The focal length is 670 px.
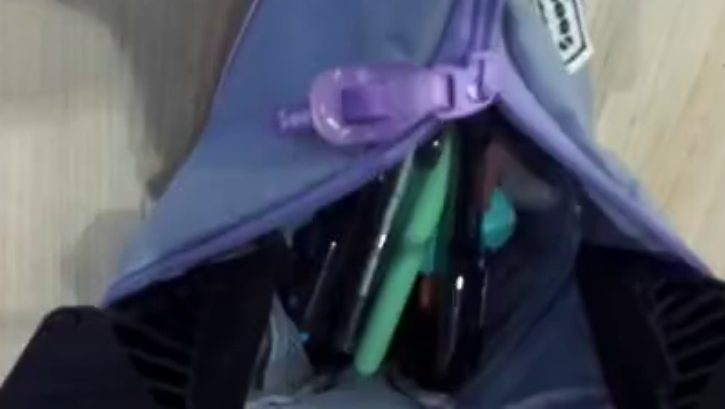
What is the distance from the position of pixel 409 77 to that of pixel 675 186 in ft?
0.55

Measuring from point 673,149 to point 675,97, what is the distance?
0.078 ft

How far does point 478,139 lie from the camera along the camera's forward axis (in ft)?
0.69

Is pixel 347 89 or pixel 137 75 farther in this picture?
pixel 137 75

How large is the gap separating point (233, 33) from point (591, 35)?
0.13 metres

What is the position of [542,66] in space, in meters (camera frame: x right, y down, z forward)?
(0.053, -0.041, 0.194)

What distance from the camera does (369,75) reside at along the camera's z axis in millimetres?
184

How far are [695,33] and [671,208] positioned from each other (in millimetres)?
78

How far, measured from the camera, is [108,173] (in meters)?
0.23

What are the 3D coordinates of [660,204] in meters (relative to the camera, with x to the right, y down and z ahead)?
(0.134, 0.000, 0.288)

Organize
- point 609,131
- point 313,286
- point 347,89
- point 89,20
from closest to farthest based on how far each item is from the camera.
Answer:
point 347,89 < point 89,20 < point 313,286 < point 609,131

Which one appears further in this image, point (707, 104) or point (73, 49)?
point (707, 104)

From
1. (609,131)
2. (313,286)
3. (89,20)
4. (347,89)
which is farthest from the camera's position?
(609,131)

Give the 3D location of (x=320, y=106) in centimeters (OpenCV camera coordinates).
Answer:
(-1.1, -2.7, 18.8)

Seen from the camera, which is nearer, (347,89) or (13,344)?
(347,89)

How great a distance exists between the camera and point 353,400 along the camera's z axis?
0.745 feet

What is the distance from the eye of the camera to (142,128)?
0.23 metres

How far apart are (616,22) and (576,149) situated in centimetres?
9.2

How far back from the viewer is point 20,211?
0.749ft

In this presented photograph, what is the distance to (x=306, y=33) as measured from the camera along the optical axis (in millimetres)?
207

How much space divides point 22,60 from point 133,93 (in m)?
0.03

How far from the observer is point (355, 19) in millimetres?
199

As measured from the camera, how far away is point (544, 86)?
19.2cm
